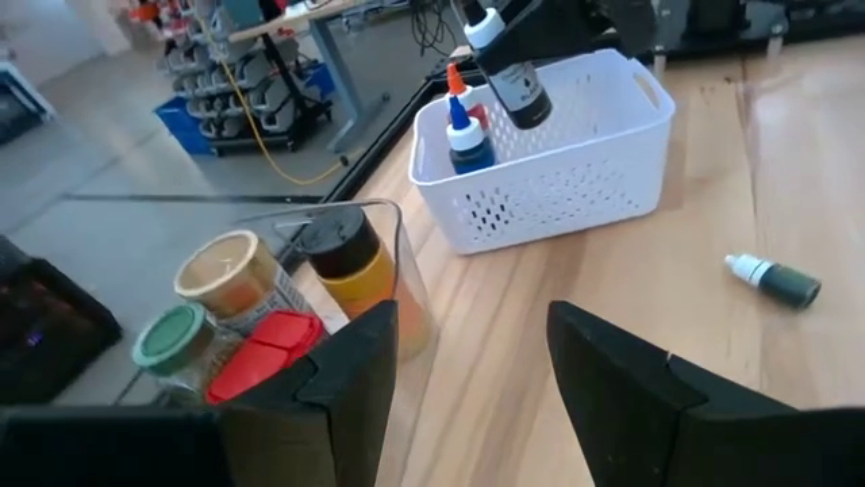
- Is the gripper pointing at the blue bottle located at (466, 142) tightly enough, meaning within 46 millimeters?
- yes
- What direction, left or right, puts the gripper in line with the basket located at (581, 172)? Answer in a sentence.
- Pretty sure it's right.
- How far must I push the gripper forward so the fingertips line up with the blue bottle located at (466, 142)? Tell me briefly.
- The blue bottle located at (466, 142): 251 millimeters.
